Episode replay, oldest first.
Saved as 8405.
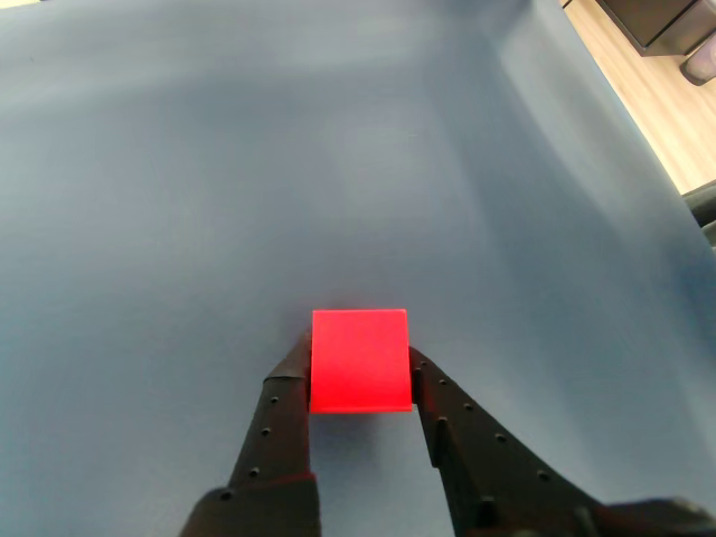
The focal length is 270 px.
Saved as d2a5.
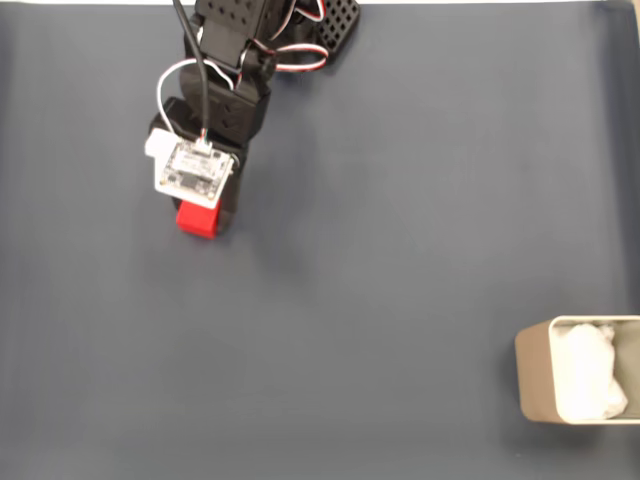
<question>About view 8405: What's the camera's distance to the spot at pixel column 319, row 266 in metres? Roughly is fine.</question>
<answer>0.16 meters</answer>
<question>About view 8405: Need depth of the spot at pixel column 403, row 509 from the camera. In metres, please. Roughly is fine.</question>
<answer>0.13 meters</answer>
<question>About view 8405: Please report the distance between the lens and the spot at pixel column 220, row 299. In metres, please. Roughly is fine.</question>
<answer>0.15 meters</answer>
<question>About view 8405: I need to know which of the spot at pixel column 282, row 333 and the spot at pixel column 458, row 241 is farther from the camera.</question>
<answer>The spot at pixel column 458, row 241</answer>
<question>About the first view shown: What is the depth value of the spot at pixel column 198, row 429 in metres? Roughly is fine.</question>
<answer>0.13 meters</answer>
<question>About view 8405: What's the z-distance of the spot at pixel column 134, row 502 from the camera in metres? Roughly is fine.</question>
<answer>0.12 meters</answer>
